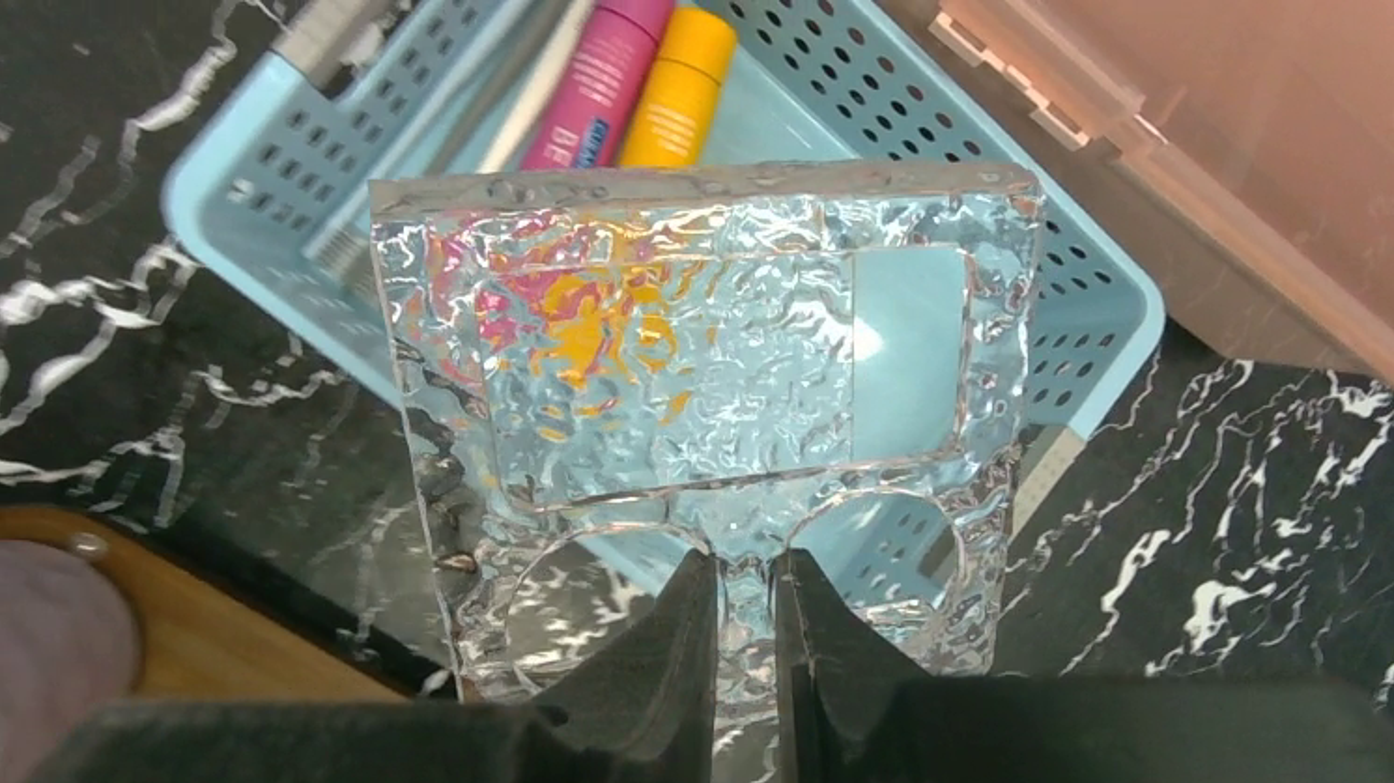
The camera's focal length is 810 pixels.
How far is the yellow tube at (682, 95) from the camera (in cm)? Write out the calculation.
Real span ≈ 2.9 cm
Endpoints: (645, 82), (715, 107)
Span in pixels = √((715 − 645)² + (107 − 82)²) = 74 px
Depth = focal length × real span ÷ span in pixels = 810 × 2.9 ÷ 74 = 31.7 cm
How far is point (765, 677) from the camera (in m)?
0.15
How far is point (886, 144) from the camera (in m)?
0.34
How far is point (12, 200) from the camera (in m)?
0.31
